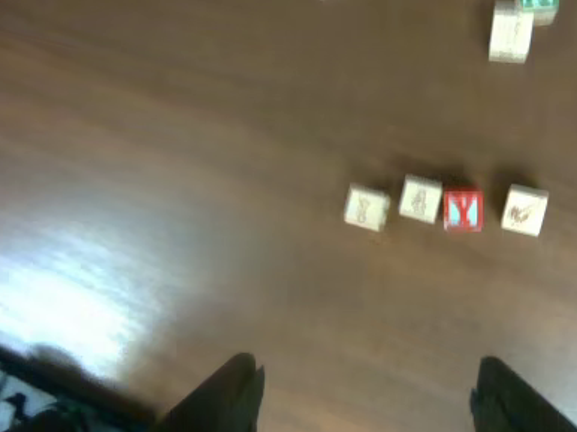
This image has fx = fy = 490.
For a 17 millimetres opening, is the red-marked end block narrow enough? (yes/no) no
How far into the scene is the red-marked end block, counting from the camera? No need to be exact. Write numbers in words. three hundred eighty-six millimetres
